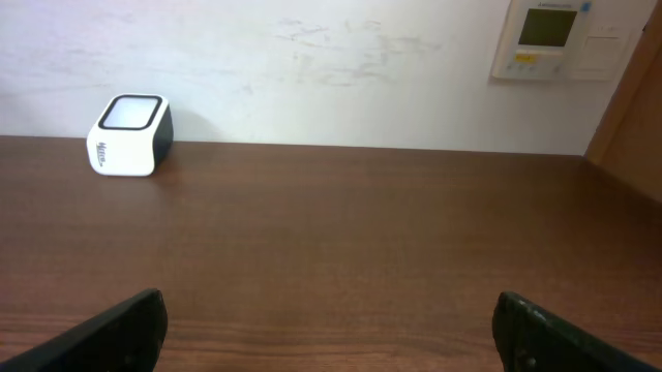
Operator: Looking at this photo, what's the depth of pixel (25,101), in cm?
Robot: 56.9cm.
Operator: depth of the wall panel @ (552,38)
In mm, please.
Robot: 561mm.
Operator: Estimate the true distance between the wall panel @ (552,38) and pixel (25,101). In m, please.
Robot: 0.904m.
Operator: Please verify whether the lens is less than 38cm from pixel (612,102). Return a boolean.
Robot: False
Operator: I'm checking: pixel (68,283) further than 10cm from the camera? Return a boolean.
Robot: True
